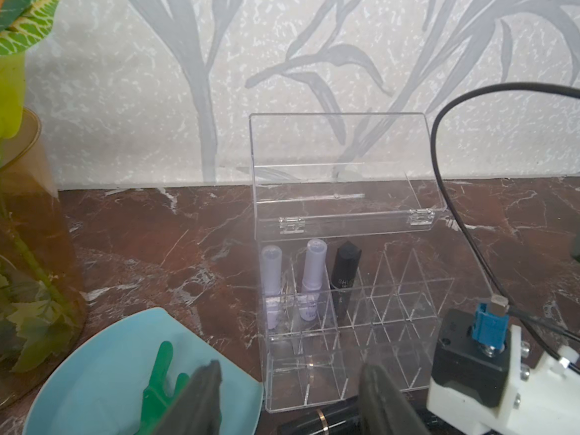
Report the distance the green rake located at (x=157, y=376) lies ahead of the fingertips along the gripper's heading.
10.7 cm
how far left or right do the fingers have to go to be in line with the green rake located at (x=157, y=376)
left 10.0 cm
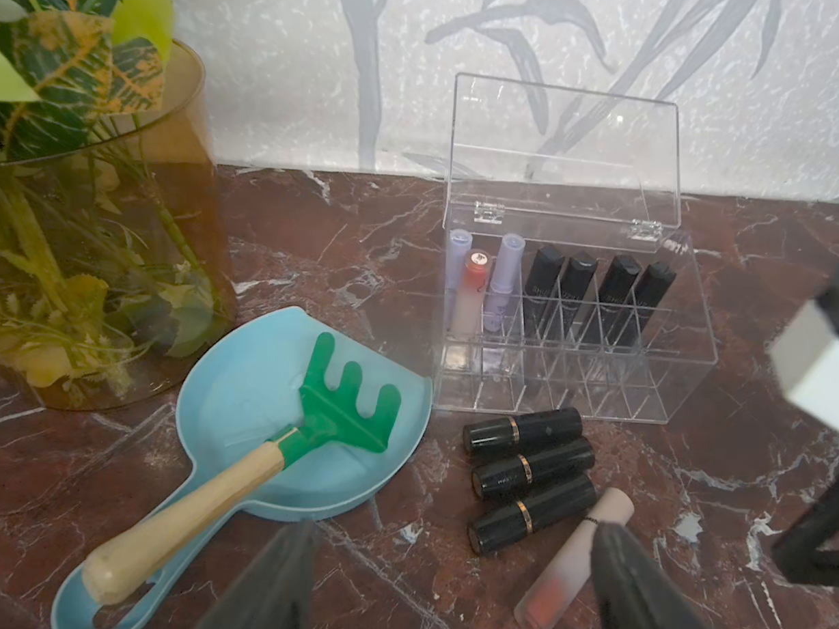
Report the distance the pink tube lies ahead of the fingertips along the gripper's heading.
9.4 cm
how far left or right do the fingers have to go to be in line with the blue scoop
left 13.9 cm
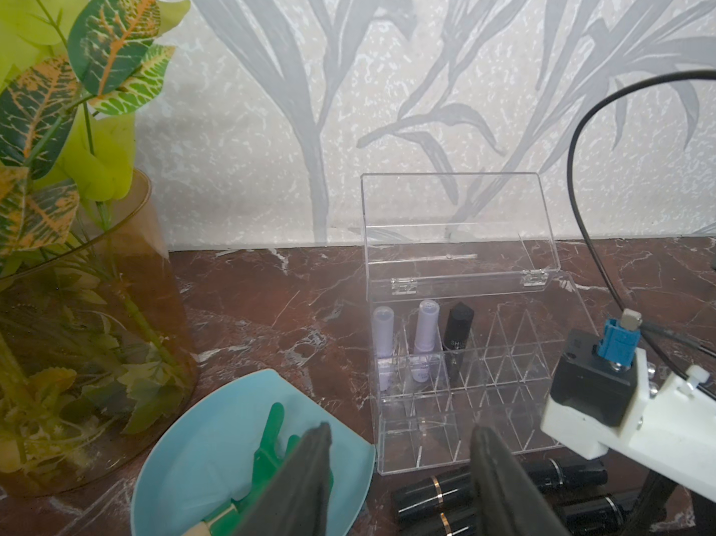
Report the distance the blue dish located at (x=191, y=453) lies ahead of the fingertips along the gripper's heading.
9.8 cm
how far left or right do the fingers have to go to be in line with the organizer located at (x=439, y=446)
right 3.2 cm
